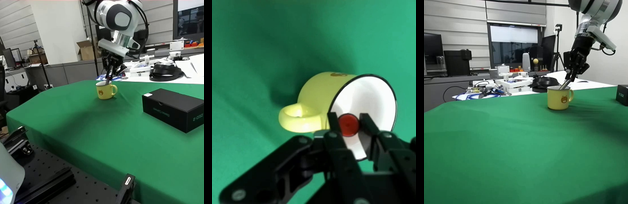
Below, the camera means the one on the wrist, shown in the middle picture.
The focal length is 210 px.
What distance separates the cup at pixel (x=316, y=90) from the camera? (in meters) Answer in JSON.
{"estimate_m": 0.236}
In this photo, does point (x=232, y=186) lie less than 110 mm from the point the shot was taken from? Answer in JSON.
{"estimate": true}
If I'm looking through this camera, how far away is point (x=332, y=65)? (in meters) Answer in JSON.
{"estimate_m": 0.282}
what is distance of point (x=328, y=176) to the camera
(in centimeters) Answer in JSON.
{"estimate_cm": 10.7}
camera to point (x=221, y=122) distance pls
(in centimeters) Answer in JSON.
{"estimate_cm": 23.1}
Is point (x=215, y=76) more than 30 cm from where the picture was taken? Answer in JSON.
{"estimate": false}
